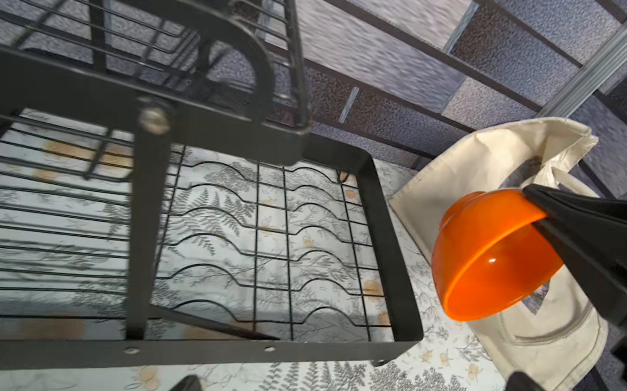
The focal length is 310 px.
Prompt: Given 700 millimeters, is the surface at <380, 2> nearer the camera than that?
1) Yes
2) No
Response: 1

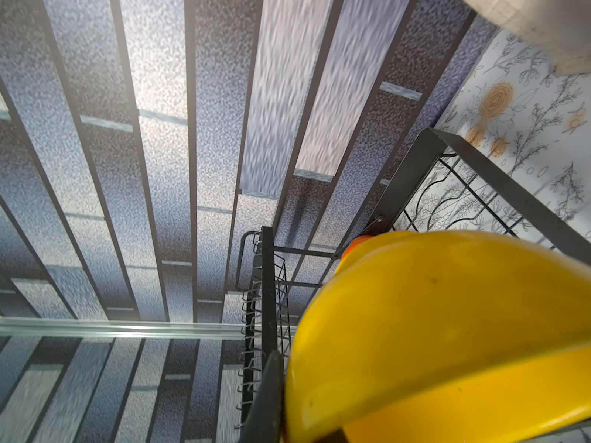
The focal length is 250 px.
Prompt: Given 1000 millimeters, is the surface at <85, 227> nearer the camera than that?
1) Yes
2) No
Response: 1

